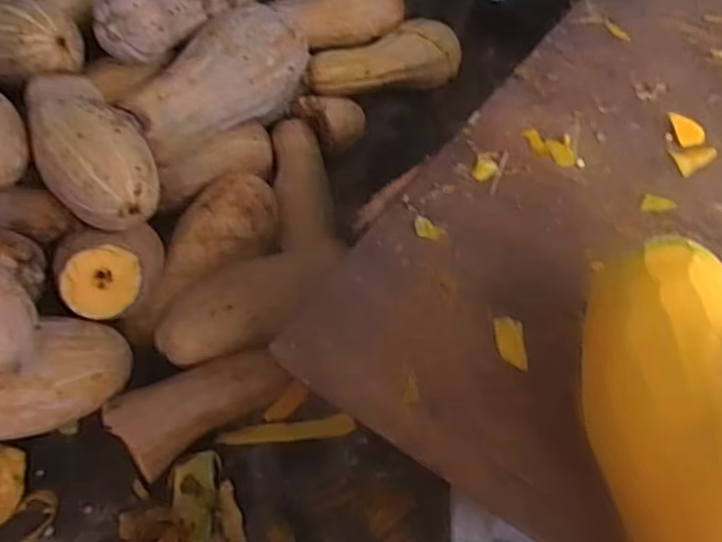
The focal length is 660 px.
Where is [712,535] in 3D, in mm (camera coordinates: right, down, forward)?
(198, 148, 350)

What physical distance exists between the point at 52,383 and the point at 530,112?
2.073ft

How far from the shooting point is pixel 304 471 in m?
0.88

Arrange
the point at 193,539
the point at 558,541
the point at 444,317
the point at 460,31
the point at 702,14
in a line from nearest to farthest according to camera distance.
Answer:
1. the point at 558,541
2. the point at 444,317
3. the point at 702,14
4. the point at 193,539
5. the point at 460,31

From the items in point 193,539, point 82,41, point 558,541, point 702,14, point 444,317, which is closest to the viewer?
point 558,541

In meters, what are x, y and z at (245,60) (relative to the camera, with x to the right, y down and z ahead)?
(-0.165, -0.308, 0.994)

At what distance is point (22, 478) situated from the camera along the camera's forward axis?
0.91 metres

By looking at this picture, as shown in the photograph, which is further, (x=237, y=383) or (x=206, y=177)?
(x=206, y=177)

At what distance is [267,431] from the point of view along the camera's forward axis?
904 mm

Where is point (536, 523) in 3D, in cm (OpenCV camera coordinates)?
(13.0, 18.6, 47.4)

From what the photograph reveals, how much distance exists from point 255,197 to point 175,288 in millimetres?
180

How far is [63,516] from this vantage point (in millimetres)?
903

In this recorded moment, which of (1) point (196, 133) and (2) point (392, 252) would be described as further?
(1) point (196, 133)

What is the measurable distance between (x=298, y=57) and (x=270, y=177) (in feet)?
0.68

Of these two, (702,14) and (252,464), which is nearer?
(702,14)

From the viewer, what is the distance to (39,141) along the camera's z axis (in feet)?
2.82

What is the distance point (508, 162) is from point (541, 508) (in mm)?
332

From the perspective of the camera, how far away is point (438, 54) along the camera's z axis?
1207 mm

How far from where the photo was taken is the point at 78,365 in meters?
0.84

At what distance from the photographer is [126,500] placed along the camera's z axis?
912mm

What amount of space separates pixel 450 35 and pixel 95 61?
60.8cm

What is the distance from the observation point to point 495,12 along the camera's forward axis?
136.5 centimetres

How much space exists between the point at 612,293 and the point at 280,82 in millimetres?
737
